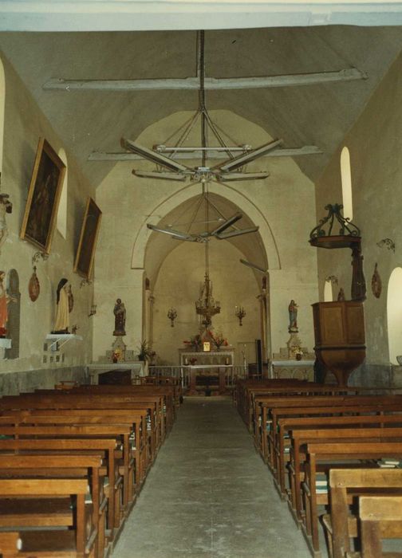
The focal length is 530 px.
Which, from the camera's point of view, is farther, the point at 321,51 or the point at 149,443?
the point at 321,51

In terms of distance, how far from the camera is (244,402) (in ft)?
33.7

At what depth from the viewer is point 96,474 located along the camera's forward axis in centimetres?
317

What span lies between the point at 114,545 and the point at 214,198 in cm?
1482

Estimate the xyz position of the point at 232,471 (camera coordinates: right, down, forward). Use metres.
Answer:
(0.37, 2.25, 6.14)

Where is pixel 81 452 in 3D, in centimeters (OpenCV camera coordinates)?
(-91, 132, 400)

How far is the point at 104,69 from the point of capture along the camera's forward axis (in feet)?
39.5

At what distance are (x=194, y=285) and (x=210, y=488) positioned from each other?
1880 centimetres

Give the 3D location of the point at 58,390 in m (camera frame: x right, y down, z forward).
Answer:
(-2.59, 2.03, 9.59)

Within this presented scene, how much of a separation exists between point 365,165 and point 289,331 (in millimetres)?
6420

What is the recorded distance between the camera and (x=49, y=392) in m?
9.12

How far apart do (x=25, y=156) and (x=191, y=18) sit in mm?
7814

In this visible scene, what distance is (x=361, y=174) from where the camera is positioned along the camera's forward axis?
11.8 meters

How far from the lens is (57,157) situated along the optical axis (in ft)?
33.9

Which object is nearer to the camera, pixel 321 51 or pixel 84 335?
pixel 321 51

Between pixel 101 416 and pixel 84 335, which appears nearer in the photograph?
pixel 101 416

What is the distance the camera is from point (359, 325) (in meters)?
11.5

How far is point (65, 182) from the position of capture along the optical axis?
43.5 feet

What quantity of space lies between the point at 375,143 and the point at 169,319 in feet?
46.4

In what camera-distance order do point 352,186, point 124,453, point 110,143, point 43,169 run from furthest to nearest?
point 110,143, point 352,186, point 43,169, point 124,453

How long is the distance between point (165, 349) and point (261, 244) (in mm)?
7486

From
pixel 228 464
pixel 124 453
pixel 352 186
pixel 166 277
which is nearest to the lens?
pixel 124 453

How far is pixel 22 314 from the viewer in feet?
33.0
